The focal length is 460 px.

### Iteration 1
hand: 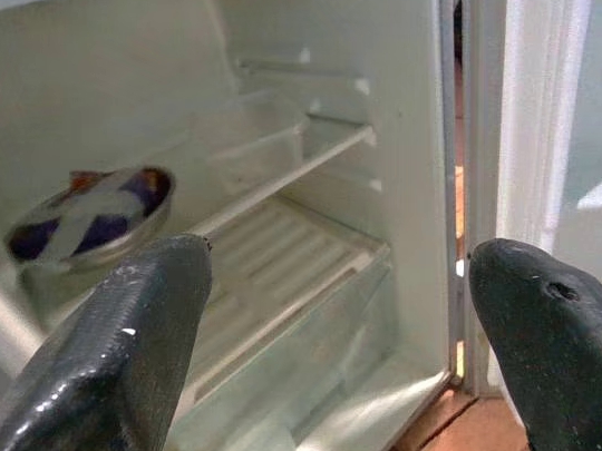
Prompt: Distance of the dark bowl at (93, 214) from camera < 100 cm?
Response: yes

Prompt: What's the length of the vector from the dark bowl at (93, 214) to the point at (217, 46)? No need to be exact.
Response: Just about 31 cm.

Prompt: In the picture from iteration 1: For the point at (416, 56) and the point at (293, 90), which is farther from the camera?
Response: The point at (293, 90) is the more distant one.

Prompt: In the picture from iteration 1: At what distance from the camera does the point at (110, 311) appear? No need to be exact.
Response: 7 cm, roughly.


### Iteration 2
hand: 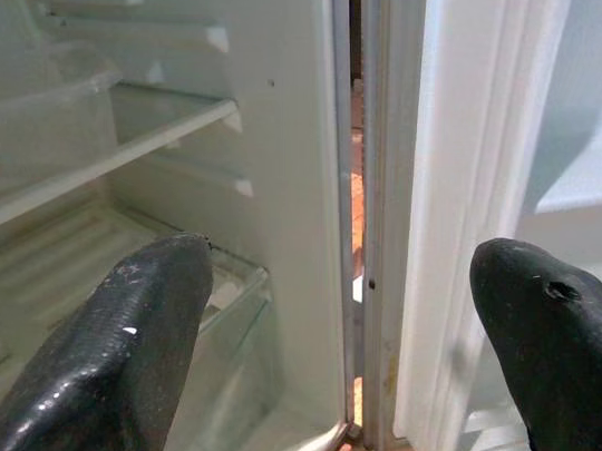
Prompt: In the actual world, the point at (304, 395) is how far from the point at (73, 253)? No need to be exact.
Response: I'd say 32 cm.

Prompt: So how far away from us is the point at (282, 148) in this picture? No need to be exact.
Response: Depth: 37 cm.


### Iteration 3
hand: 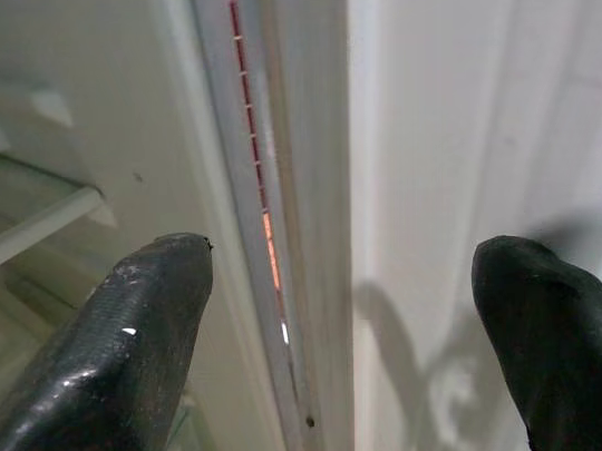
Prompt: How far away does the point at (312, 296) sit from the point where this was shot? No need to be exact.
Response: The camera is 23 cm from the point at (312, 296).

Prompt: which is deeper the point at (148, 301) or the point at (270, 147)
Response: The point at (270, 147) is the more distant one.

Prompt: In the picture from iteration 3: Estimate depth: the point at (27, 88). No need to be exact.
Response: Roughly 22 cm from the viewpoint.

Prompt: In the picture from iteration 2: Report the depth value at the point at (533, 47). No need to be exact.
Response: Approximately 20 cm.

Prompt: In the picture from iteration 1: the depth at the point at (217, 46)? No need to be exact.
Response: Maybe 61 cm.

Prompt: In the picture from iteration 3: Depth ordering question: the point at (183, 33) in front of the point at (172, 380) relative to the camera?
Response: no

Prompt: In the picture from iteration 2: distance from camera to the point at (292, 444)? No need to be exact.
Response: It's 55 cm away.

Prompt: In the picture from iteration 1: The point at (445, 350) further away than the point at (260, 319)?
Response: yes

